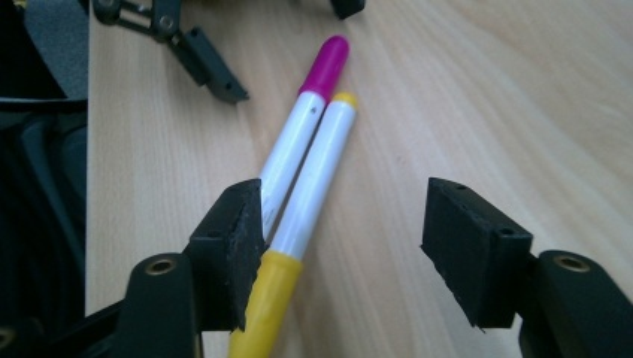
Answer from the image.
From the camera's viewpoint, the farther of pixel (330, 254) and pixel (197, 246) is pixel (330, 254).
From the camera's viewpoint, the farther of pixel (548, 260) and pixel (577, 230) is pixel (577, 230).
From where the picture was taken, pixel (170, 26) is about 143 millimetres away.
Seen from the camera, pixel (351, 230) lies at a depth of 149 millimetres.
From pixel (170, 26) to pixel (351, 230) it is 122 millimetres.
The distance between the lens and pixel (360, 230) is 149 millimetres.
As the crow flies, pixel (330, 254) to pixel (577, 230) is 116 millimetres.
